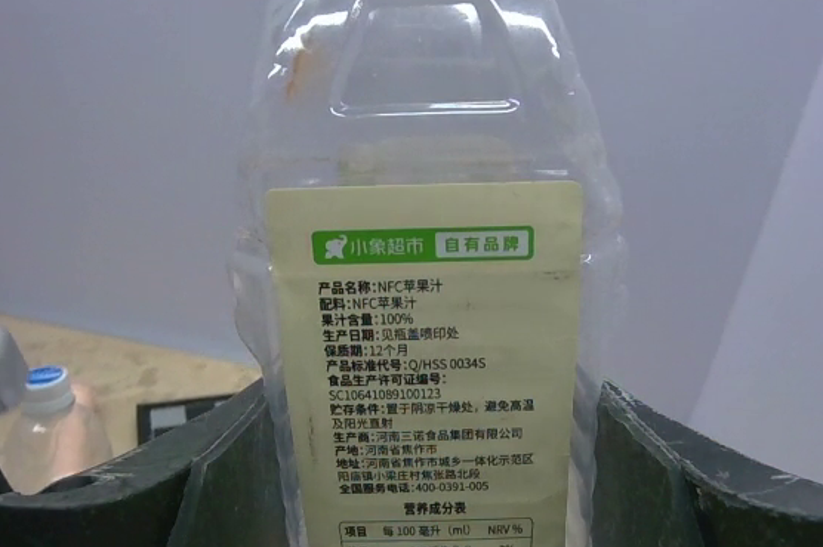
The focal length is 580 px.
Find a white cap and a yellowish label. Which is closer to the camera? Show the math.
White cap: pixel (48, 393), depth ≈ 38.6 cm
Yellowish label: pixel (430, 297), depth ≈ 9.6 cm
Comparison: 9.6 < 38.6
Answer: yellowish label
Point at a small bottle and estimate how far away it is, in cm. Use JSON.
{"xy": [58, 438], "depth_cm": 39.6}
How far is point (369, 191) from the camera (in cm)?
9.1
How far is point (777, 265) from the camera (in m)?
0.666
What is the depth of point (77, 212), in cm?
82.0
